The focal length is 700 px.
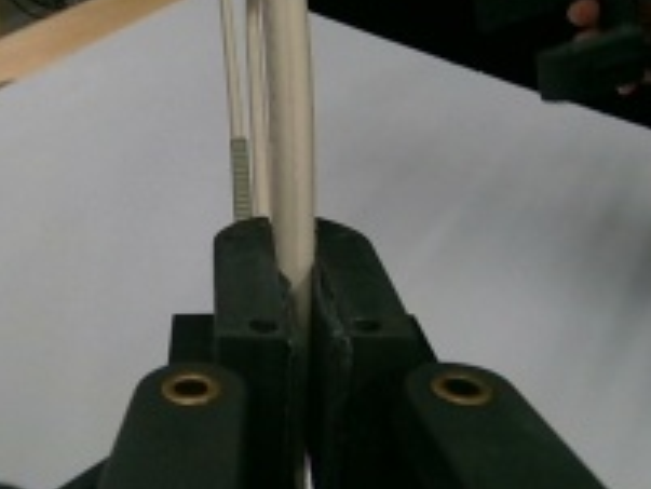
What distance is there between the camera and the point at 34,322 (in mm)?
347

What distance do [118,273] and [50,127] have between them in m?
0.156

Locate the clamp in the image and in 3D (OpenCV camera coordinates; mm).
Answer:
[286,254], at (-6, 1, 94)

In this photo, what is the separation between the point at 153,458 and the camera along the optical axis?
0.060m

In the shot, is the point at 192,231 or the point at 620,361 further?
the point at 192,231

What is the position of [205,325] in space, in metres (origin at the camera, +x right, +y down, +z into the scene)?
(-0.016, 0.011, 0.091)

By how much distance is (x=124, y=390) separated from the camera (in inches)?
12.88

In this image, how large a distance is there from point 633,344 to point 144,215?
28.0cm

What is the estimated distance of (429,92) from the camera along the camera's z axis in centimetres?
56.8

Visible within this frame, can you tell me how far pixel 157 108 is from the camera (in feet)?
1.659

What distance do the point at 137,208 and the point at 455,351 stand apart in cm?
20.3

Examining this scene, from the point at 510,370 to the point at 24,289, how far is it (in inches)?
10.13

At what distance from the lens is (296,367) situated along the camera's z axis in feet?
0.278

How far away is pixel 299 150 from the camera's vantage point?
9.2 centimetres

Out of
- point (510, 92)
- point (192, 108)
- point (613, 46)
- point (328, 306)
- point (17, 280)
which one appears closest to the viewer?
point (328, 306)

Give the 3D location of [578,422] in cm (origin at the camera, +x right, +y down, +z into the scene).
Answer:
(11.7, 8.4, 35.5)

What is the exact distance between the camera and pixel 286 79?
0.296ft

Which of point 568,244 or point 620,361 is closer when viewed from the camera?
point 620,361
